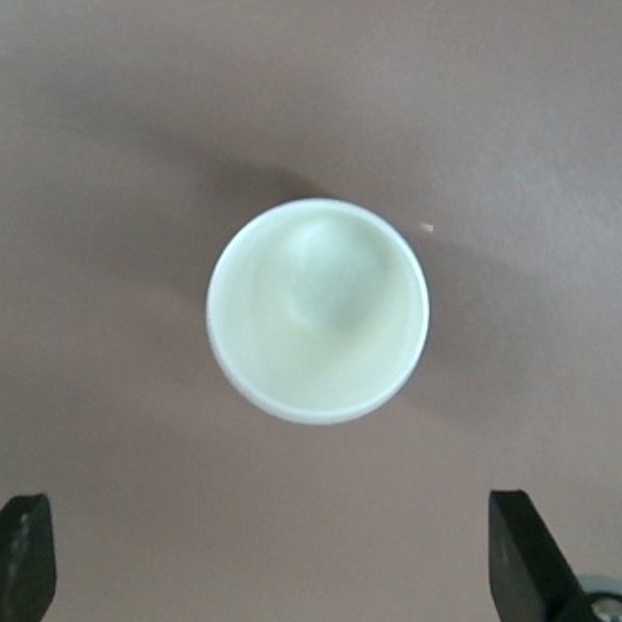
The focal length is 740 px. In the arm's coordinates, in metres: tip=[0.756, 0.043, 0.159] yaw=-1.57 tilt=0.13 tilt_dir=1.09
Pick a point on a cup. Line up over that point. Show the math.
Cup: pixel (317, 308)
Where the gripper would land: (335, 348)
Gap right in the picture ≈ -0.008 m
Gap up in the picture ≈ 0.017 m
Picture right, in the arm's axes = (cos(yaw), sin(yaw)) = (cos(-1.57), sin(-1.57)) = (0.001, -1.000)
Picture up, in the arm's axes = (-sin(yaw), cos(yaw)) = (1.000, 0.001)
Move = gap right * picture right + gap up * picture up = -0.008 * (0.001, -1.000) + 0.017 * (1.000, 0.001) = (0.017, 0.008) m
Goal = tip + move = (0.756, 0.043) + (0.017, 0.008) = (0.773, 0.051) m
Length of the move = sqrt(0.017^2 + 0.008^2) = 0.019 m
Lined up already (within 0.02 m)? 0.019 < 0.02, so yes
